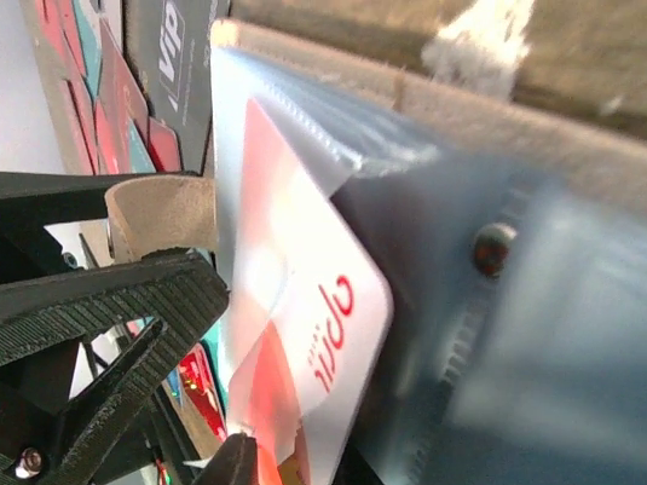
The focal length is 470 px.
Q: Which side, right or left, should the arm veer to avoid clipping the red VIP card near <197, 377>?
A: right
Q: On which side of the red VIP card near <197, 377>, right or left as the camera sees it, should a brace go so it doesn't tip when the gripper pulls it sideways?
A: right
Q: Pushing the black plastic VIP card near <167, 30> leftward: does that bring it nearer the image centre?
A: no
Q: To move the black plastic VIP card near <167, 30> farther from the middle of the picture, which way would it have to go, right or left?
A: left
